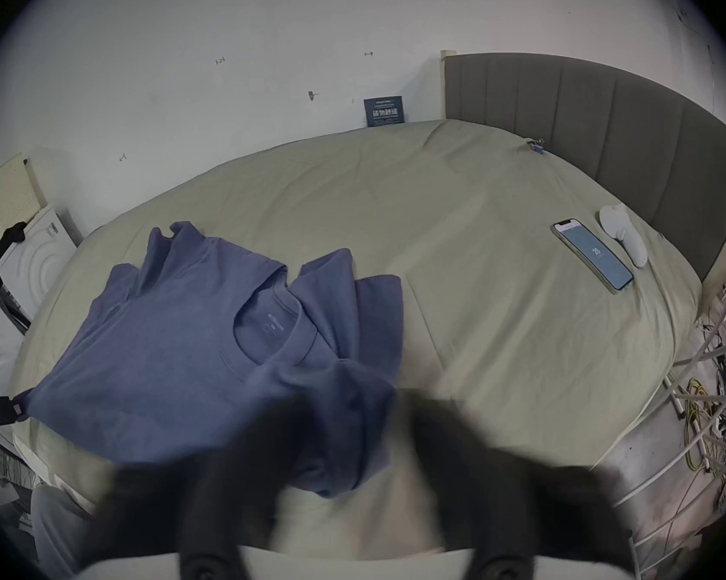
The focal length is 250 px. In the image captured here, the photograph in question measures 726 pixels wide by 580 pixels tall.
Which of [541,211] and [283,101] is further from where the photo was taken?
[283,101]

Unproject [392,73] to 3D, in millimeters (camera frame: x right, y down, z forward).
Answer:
(131, -938, 786)

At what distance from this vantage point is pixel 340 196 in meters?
0.40

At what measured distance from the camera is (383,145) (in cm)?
58.4

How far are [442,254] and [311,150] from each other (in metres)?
0.60

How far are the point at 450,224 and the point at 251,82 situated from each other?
1021 millimetres

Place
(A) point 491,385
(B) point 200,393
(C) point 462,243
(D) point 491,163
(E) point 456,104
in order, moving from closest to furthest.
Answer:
(A) point 491,385
(B) point 200,393
(C) point 462,243
(D) point 491,163
(E) point 456,104

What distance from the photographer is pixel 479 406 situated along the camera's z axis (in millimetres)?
162

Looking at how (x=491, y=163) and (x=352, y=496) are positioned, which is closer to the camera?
(x=352, y=496)

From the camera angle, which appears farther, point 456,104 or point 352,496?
point 456,104

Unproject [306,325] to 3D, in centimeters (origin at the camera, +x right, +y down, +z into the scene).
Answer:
(-5.3, 3.3, 22.4)

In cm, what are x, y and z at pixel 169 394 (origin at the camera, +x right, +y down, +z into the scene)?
(-21.2, 11.7, 19.8)

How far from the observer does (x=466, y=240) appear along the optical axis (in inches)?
11.37

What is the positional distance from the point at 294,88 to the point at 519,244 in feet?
3.39

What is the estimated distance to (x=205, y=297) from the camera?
27.2cm

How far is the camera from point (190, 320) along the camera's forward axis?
256 mm

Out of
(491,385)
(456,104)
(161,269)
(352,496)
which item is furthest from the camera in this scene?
(456,104)

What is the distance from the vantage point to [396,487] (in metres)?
0.13

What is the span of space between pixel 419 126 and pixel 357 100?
1.150 feet

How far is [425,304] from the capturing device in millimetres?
235

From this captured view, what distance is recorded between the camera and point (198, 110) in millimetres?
693

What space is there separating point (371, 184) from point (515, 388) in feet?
1.27

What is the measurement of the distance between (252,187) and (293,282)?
39.2 cm
